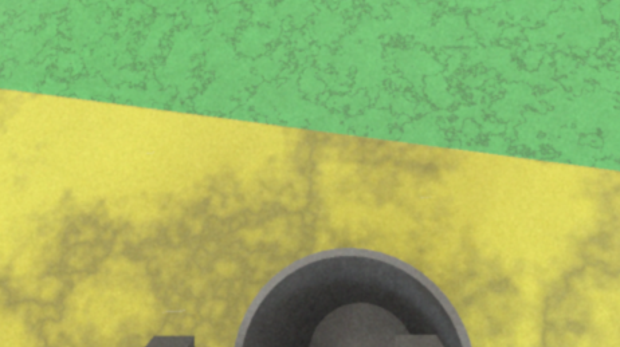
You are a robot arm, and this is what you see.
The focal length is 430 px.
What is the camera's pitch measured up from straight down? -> 24°
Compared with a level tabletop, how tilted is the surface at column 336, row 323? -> 0°
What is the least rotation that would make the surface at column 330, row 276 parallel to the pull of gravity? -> 6°
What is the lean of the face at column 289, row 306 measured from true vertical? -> 7°
